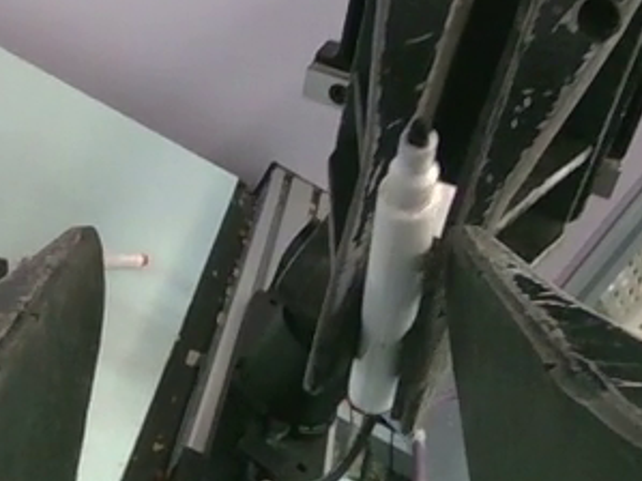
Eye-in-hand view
Q1. How much depth separates point (271, 421) from point (46, 112)? Give it in millimetres. Tell me briefly.
A1. 159 millimeters, approximately.

Q2. How far into the scene is point (445, 432), counting from the camera? Give it in millimetres. Tell me briefly.
A2. Around 663 millimeters.

Q3. Depth to point (220, 467), please. Give it in millimetres. Tell me briefly.
A3. Somewhere near 515 millimeters.

Q4. closer to camera: point (245, 460) or point (608, 104)? Tell me briefly.
A4. Point (608, 104), it seems.

Q5. Report the depth value at point (114, 475). Give it in millimetres. Tell me briefly.
A5. 484 millimeters or so.

